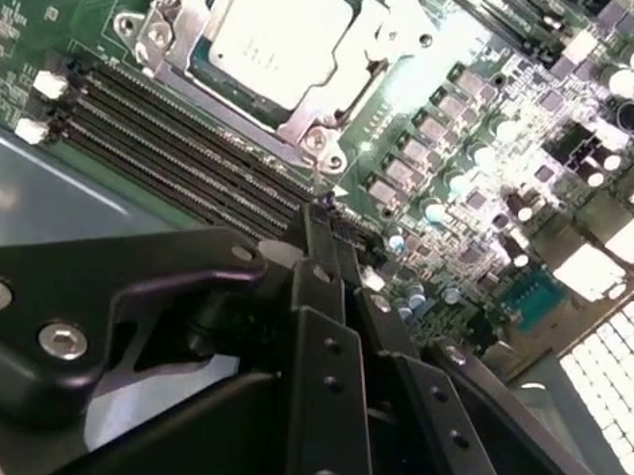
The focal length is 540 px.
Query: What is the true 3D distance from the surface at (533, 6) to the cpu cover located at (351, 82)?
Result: I'd say 2.6 in.
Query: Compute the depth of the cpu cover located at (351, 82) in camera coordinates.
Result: Looks like 7.8 in.
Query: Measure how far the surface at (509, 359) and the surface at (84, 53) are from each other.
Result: Estimated: 8.4 in.
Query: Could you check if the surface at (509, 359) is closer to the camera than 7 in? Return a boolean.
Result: False
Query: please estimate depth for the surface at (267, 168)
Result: 8.7 in from the camera.
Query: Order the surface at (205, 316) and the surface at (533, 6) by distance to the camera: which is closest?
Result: That's the surface at (205, 316).
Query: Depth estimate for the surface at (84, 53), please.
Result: It's roughly 7.7 in from the lens.
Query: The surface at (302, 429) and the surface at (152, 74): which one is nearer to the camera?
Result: Looks like the surface at (302, 429).
